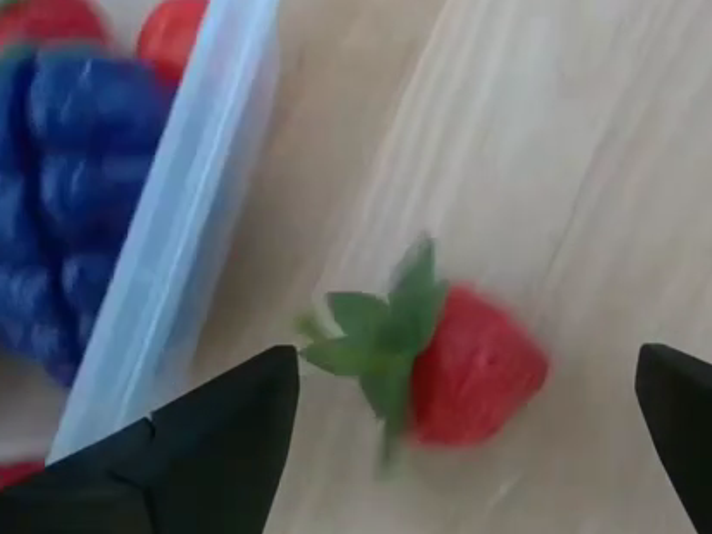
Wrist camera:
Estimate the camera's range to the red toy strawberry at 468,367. Roughly 0.094 m from the viewpoint.
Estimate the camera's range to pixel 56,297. Roughly 0.100 m from the viewpoint.
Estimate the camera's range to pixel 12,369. Roughly 0.130 m from the viewpoint.
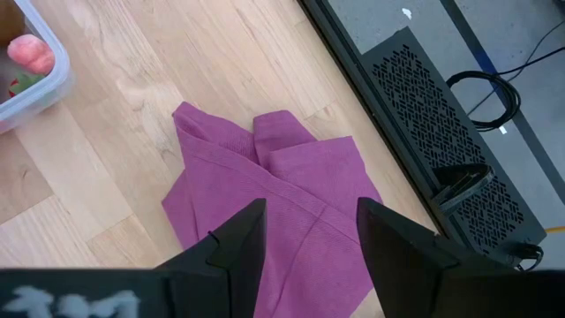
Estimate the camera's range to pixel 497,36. Roughly 1.376 m from the viewpoint.
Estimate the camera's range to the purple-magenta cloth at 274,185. Roughly 0.249 m from the viewpoint.
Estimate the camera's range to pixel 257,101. Roughly 0.290 m from the viewpoint.
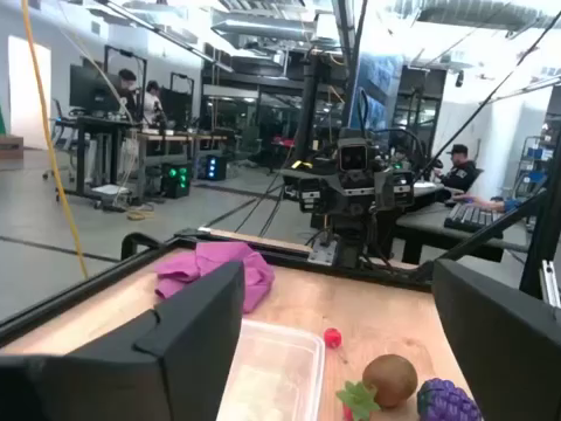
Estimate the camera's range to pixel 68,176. Roughly 4.322 m from the viewpoint.
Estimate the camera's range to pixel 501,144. Roughly 3.979 m from the viewpoint.
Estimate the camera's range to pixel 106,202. Roughly 3.978 m from the viewpoint.
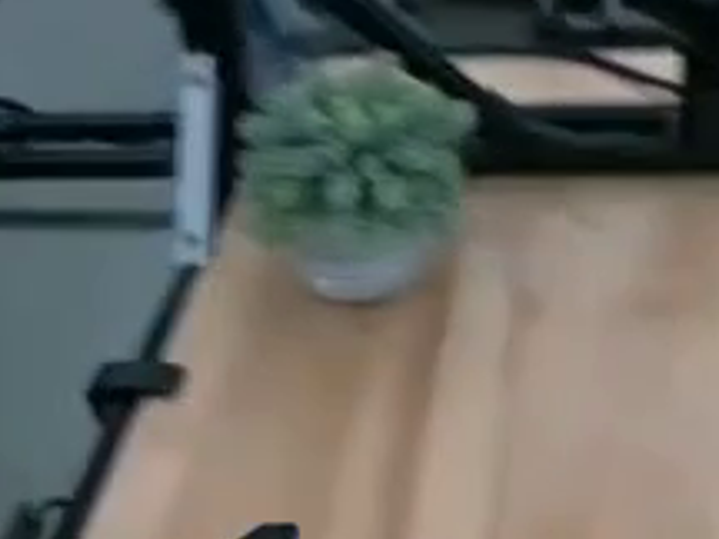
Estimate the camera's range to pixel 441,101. Roughly 0.650 m from the viewpoint.
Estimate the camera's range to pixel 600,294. Roughly 0.687 m from the viewpoint.
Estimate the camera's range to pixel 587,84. Roughly 0.843 m from the viewpoint.
